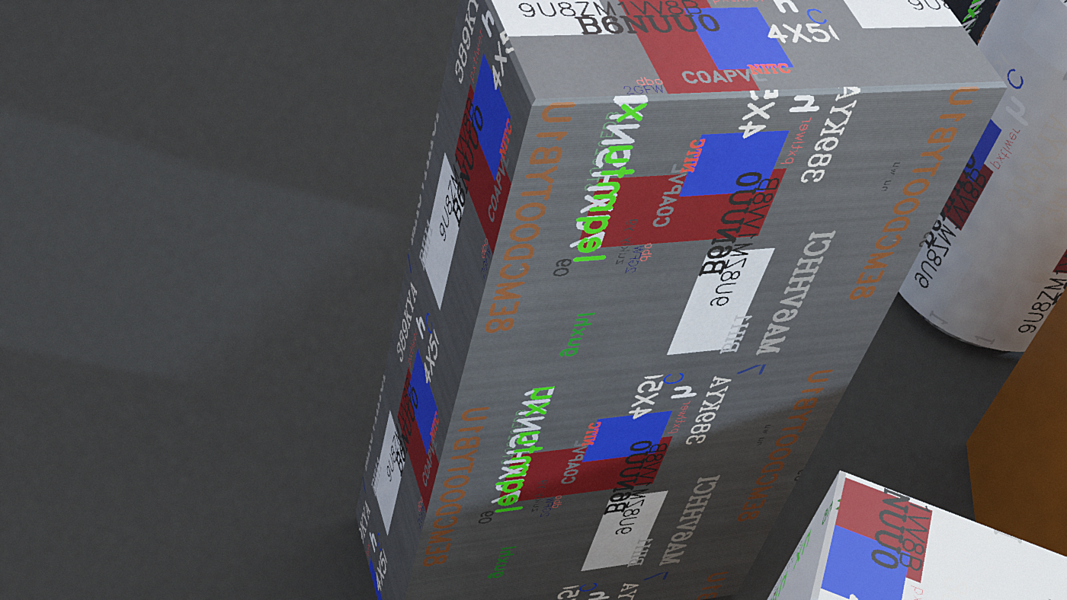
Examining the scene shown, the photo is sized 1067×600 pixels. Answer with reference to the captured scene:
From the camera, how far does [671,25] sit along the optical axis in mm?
274

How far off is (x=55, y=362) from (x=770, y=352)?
0.197m

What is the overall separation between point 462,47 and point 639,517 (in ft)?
0.422

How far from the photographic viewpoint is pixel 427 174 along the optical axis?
31.1 centimetres

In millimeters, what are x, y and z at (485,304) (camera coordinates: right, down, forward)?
(-9, 1, 286)

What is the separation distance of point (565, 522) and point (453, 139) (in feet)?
0.336

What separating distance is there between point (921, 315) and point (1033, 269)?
0.044m

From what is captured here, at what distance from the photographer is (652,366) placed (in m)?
0.316

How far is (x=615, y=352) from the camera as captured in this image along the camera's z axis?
30.9 cm

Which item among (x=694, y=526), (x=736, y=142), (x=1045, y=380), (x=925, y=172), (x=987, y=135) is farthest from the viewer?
(x=987, y=135)

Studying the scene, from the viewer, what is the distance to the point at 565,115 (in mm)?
256

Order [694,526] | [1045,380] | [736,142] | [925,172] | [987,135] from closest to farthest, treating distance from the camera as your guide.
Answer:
1. [736,142]
2. [925,172]
3. [694,526]
4. [1045,380]
5. [987,135]

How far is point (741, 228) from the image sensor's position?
11.46 inches

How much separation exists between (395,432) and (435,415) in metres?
0.035

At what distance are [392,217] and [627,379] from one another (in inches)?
6.91

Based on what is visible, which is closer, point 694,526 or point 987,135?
point 694,526

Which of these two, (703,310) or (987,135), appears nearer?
(703,310)

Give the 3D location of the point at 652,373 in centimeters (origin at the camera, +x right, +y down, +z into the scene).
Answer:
(2.4, 1.5, 31.8)

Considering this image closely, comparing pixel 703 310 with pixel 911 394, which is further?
pixel 911 394

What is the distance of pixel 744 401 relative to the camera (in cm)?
33.6

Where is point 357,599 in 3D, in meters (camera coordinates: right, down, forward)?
(-0.043, 0.074, 0.380)

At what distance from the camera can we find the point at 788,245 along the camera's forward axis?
29.9 centimetres

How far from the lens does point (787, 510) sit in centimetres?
42.7
